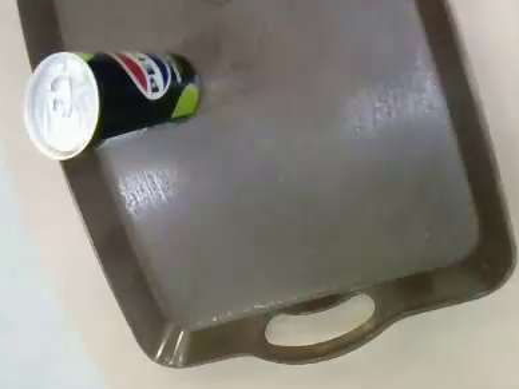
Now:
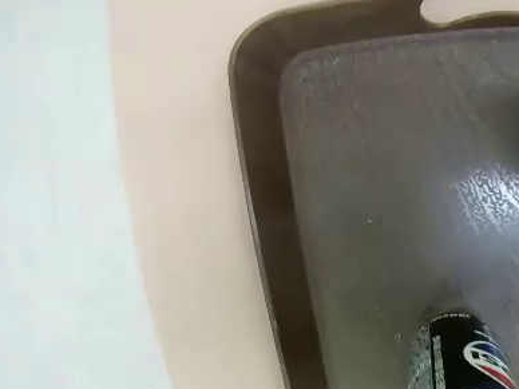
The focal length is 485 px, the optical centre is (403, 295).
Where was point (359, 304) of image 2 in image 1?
hidden
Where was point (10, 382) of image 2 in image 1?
out of view
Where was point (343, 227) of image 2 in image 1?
[88, 24]
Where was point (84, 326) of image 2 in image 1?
out of view
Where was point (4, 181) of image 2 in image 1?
out of view
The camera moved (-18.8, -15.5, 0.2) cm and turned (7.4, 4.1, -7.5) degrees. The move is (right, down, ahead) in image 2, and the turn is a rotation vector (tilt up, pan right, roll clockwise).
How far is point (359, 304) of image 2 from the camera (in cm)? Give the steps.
In image 1: hidden, so can't triangulate
Estimated depth ≈ 27.9 cm
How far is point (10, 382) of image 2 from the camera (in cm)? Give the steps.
In image 1: out of view, so can't triangulate
Estimated depth ≈ 31.7 cm
